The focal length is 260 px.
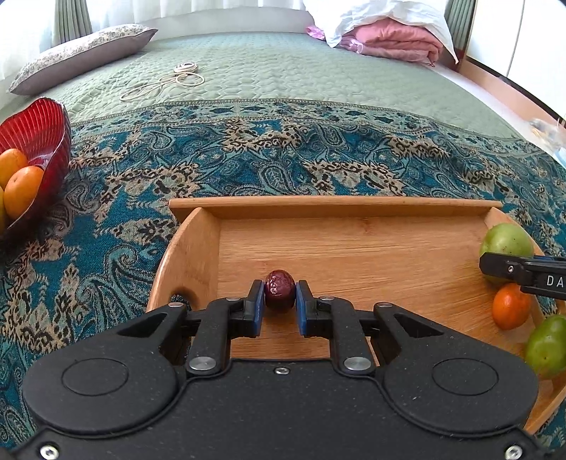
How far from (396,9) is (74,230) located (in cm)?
132.6

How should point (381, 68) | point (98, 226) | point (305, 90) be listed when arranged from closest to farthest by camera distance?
point (98, 226), point (305, 90), point (381, 68)

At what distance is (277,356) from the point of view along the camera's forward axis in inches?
5.78

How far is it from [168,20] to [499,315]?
160.7cm

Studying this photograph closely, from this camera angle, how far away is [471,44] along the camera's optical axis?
3.138ft

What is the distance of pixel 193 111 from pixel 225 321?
1.213 feet

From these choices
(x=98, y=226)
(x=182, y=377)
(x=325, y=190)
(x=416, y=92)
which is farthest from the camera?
(x=416, y=92)

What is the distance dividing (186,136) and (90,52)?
0.891 metres

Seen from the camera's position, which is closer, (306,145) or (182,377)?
(182,377)

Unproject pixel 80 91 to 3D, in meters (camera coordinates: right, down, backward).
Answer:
(-0.571, -0.371, -0.513)

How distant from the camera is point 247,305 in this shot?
108 mm

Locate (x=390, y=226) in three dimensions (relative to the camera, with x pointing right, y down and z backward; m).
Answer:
(0.098, 0.003, -0.226)

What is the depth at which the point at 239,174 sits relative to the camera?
0.268 metres

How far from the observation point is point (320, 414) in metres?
0.044

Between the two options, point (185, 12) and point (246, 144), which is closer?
point (246, 144)

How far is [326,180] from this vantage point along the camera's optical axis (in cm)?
27.7

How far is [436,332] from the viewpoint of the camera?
0.072 m

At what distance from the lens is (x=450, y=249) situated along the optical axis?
213 millimetres

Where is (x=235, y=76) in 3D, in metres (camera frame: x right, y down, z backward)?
(-0.105, -0.329, -0.522)

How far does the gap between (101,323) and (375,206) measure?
240mm

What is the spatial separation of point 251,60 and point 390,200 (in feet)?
2.077

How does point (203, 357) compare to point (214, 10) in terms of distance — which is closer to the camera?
point (203, 357)

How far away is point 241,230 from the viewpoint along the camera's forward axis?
20.9 cm
